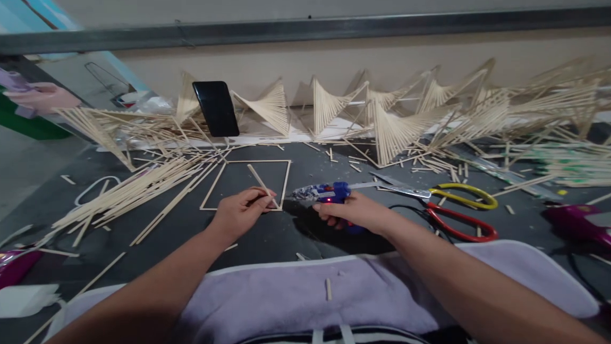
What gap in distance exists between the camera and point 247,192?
0.839 feet

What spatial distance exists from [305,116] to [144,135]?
1.578ft

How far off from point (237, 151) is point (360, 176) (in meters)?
0.323

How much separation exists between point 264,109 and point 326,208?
1.202ft

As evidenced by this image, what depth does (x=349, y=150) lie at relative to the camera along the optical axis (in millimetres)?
451

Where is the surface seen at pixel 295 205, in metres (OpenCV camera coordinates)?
(-0.020, 0.089, 0.339)

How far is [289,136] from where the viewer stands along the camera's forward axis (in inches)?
18.94

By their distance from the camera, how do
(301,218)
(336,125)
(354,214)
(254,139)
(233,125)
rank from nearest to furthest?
(354,214)
(301,218)
(233,125)
(254,139)
(336,125)

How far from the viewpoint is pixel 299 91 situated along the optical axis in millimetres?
520

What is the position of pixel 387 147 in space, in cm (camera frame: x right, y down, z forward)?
(18.2, -7.2, 38.6)

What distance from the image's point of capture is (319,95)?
1.446 feet

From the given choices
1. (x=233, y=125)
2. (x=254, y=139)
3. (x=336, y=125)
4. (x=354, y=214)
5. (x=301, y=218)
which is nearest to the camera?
(x=354, y=214)

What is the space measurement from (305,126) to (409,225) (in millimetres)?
430

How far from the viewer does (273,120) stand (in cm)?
44.4

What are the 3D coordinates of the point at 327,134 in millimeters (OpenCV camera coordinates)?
(63, -143, 489)

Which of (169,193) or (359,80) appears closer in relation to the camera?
(169,193)

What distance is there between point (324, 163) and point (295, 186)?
0.108 meters

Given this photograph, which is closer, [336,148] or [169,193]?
[169,193]

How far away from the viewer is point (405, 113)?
0.574m

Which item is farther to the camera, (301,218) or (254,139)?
(254,139)

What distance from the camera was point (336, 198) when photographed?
10.10 inches

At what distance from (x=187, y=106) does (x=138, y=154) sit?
22.1 cm

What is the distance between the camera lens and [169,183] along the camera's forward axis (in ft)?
1.181
